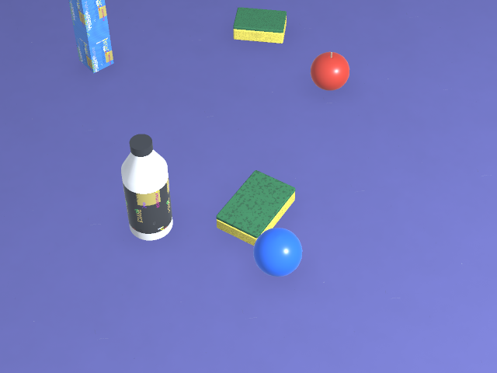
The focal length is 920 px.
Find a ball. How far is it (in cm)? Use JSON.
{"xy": [277, 252], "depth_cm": 121.9}
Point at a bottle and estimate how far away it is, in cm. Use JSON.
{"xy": [147, 190], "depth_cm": 123.2}
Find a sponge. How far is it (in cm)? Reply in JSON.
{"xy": [259, 25], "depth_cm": 159.0}
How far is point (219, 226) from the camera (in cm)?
131.6
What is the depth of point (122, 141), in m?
1.443
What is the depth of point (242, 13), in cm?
161.3
